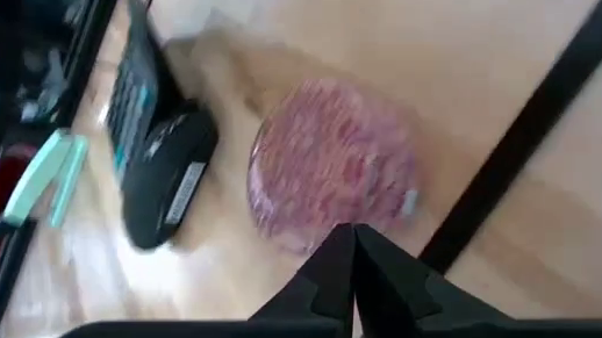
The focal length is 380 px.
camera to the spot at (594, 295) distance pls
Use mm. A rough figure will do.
88 mm.

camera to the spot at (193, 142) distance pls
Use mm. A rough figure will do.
242 mm.

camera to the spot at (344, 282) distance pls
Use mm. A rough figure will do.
69 mm.

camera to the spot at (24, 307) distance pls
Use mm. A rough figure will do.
547 mm.

